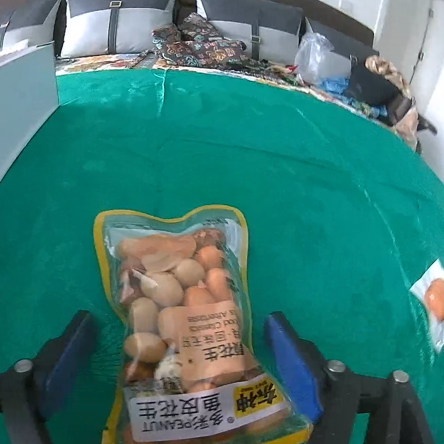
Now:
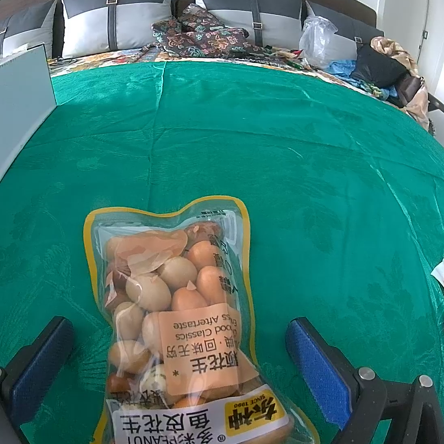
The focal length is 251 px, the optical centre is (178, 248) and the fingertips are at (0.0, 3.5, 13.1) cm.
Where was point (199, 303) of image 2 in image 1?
[209, 300]
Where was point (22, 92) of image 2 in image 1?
[28, 90]
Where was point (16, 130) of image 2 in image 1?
[20, 127]
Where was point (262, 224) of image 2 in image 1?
[258, 233]
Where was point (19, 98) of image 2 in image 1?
[25, 96]
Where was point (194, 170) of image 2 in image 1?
[196, 179]
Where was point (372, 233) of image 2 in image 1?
[357, 247]
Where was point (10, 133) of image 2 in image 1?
[15, 130]
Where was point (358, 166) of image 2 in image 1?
[346, 185]
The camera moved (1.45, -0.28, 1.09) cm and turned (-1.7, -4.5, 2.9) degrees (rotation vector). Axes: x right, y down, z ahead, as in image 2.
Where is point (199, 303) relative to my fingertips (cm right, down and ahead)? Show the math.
Match in image 1: (209, 300)
Lens distortion: small
Corrected for the turn = (209, 300) rotated by (1.7, 4.5, -2.9) degrees = (231, 291)
Disparity in x = 231 - 199 = 32 px
Pixels from centre = 231 - 178 = 53 px
Depth = (focal length * move right - pixels from centre * move ahead) / disparity = (251 * 1.45 - 53 * 1.09) / 32 = (363.95 - 57.77) / 32 = 306.18 / 32 = 9.6 cm
Right of the camera = (x - centre x) * depth / focal length = (199 - 178) * 9.6 / 251 = 0.8 cm
Down from the camera = (y - centre y) * depth / focal length = (303 - 248) * 9.6 / 251 = 2.1 cm
From the fingertips = (right, down, depth) - fingertips = (0.8, 2.1, 9.6) - (0.0, 3.5, 13.1) = (0.8, -1.4, -3.5) cm
Is that point where the fingertips would close? no
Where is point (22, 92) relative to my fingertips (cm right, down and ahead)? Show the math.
Match in image 1: (28, 90)
Lens distortion: too large to triangulate
Estimated depth ≈ 19.0 cm
Right of the camera ≈ -16.6 cm
Down from the camera ≈ -16.6 cm
From the fingertips = (right, down, depth) - fingertips = (-16.6, -16.6, 19.0) - (0.0, 3.5, 13.1) = (-16.6, -20.1, 5.9) cm
Is that point where the fingertips would close? no
